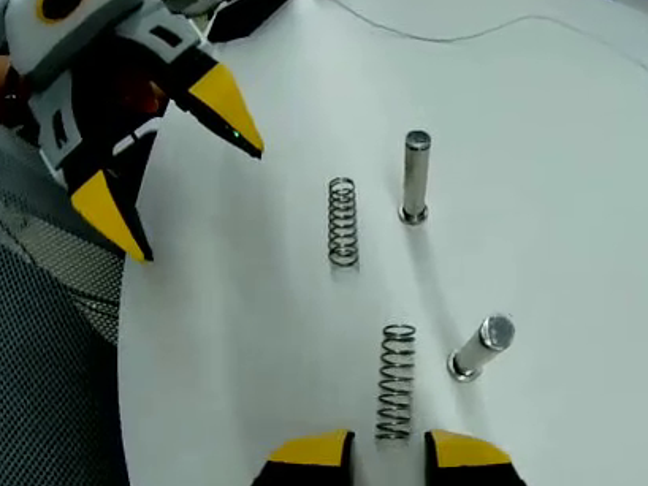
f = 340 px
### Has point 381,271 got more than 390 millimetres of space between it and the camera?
Nope

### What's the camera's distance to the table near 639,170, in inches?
About 6.7 inches

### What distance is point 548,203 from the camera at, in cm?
About 17.1 centimetres

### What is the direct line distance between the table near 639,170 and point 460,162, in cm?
About 15.8 centimetres

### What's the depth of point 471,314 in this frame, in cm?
About 14.9 centimetres

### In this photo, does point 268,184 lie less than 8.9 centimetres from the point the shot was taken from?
Nope

